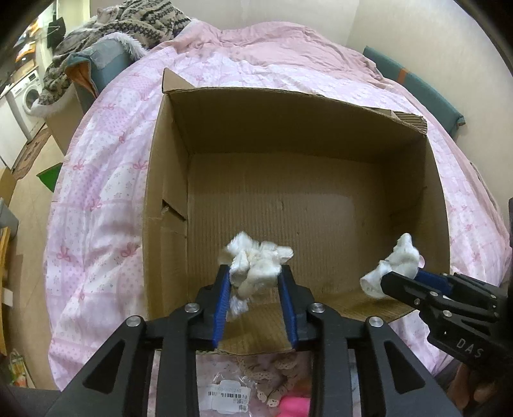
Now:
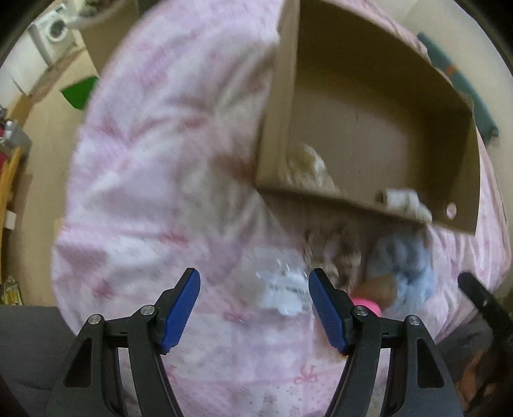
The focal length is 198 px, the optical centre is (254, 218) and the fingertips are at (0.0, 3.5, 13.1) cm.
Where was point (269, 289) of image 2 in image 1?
[208, 395]
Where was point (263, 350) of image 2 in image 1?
out of view
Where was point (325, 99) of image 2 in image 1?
[242, 197]
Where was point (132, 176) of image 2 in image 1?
[87, 306]
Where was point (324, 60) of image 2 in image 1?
[235, 147]
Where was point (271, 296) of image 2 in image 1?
[210, 401]
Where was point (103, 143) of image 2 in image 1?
[64, 268]
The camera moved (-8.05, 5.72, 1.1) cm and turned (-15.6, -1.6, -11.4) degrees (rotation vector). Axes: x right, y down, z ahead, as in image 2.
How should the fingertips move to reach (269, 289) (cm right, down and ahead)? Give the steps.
Match in image 1: (208, 395)
Lens distortion: too large to triangulate
Estimated depth ≈ 15.9 cm
Right of the camera ≈ 1.3 cm
Down from the camera ≈ 6.0 cm
From the fingertips = (right, down, depth) - fingertips = (1.3, 6.0, 15.9) - (0.0, 3.5, 13.1) = (1.3, 2.5, 2.8) cm
Between the fingers? no
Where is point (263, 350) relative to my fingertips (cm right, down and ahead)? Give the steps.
Match in image 1: out of view, so can't triangulate
Estimated depth ≈ 14.5 cm
Right of the camera ≈ 0.8 cm
Down from the camera ≈ 11.5 cm
From the fingertips = (right, down, depth) - fingertips = (0.8, 11.5, 14.5) - (0.0, 3.5, 13.1) = (0.8, 8.0, 1.4) cm
Between the fingers? no
